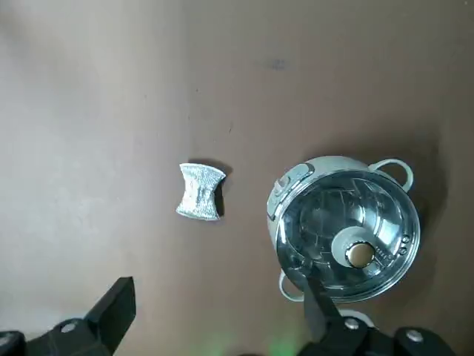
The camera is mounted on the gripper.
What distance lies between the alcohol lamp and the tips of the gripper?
I don't see the alcohol lamp anywhere in the frame.

